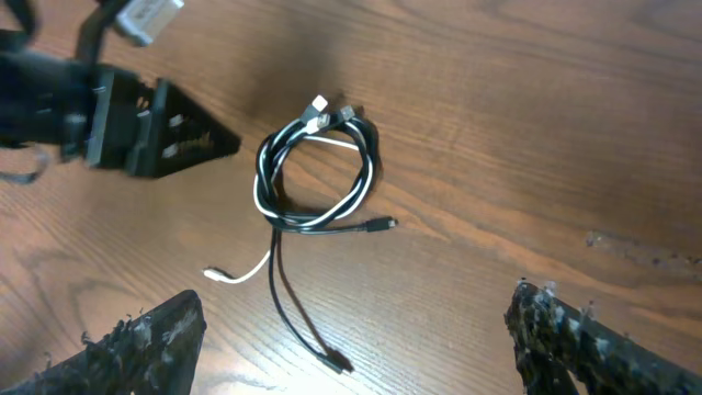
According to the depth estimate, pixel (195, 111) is 0.246 m from the camera.
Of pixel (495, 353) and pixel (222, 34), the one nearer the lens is pixel (495, 353).
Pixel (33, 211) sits 0.473 m from the camera.
